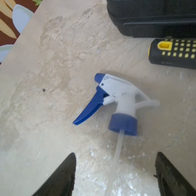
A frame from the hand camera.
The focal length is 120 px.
the black case @ (193, 10) L/R of the jaws: right
jaws-to-white-and-blue nozzle @ (120, 95) translation: right: 6 millimeters; up: 20 millimeters; forward: 63 millimeters
tool tip to the dip tube @ (117, 151): 48 millimeters
the black case @ (193, 10) forward distance from tips along the gripper's axis: 67 millimeters
